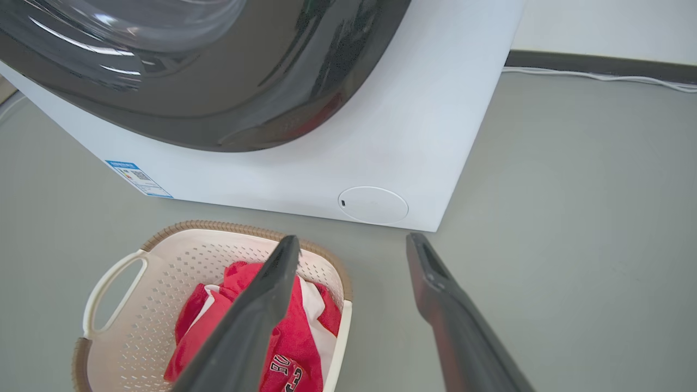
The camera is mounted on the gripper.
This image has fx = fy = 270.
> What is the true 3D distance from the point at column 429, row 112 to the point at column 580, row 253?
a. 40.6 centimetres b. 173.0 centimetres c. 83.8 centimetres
a
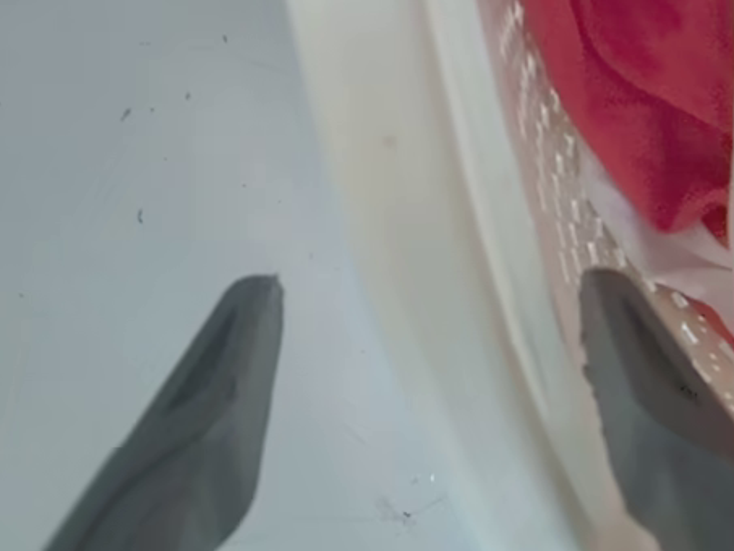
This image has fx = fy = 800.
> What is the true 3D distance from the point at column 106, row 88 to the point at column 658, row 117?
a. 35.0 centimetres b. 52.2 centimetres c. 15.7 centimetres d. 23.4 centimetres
c
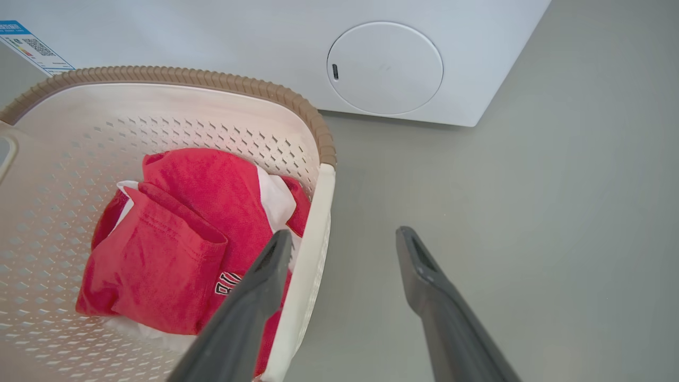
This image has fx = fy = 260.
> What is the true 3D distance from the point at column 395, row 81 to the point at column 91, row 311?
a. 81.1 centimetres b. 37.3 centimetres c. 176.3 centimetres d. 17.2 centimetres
b
